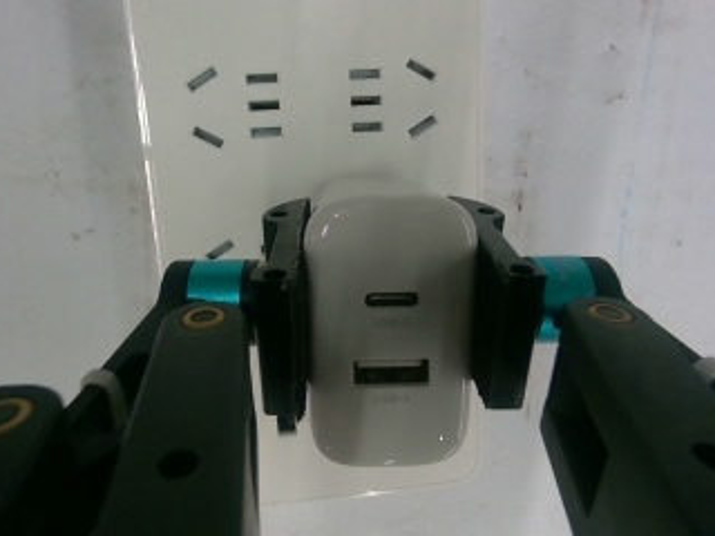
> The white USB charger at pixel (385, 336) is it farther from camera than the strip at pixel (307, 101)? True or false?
false
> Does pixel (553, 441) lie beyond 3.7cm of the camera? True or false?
true
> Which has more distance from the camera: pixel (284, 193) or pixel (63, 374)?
pixel (63, 374)
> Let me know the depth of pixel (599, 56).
approximately 15.7cm
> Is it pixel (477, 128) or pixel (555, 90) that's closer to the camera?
pixel (477, 128)
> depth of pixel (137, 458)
approximately 5.0cm
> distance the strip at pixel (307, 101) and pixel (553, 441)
approximately 9.1cm
